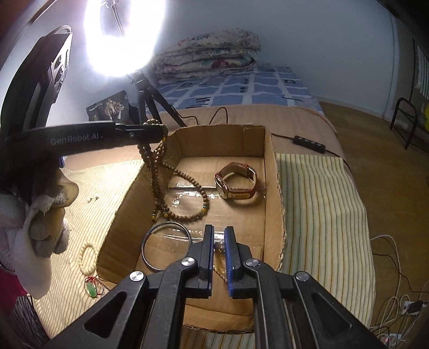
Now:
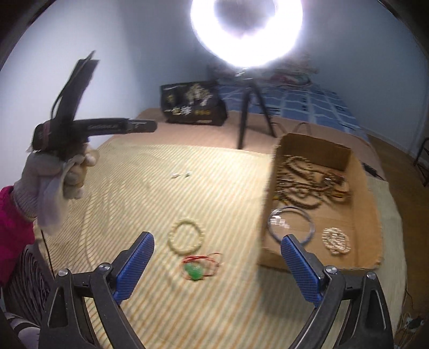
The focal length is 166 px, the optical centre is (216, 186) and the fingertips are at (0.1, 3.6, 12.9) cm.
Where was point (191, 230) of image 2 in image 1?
[91, 252]
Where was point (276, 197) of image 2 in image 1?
[156, 212]
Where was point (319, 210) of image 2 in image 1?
[211, 220]
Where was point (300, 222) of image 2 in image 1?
[177, 240]
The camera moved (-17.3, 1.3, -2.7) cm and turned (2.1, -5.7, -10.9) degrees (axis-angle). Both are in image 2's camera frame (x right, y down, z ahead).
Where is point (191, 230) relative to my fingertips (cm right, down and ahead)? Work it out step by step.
In image 1: (91, 252)
Lens distortion: too large to triangulate
Estimated depth ≈ 25.1 cm
Right of the camera ≈ -3.8 cm
Down from the camera ≈ 6.9 cm
Offset = (right, down, depth) - fingertips = (-3.8, 6.9, 25.1) - (0.1, 3.6, 12.9) = (-3.9, 3.3, 12.2) cm
Between the fingers? no
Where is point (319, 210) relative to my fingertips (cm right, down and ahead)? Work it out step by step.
In image 1: (211, 220)
Lens distortion: too large to triangulate
Estimated depth ≈ 23.8 cm
Right of the camera ≈ 17.5 cm
Down from the camera ≈ 4.1 cm
Offset = (right, down, depth) - fingertips = (17.5, 4.1, 23.8) - (0.1, 3.6, 12.9) = (17.4, 0.5, 10.9) cm
Between the fingers? no
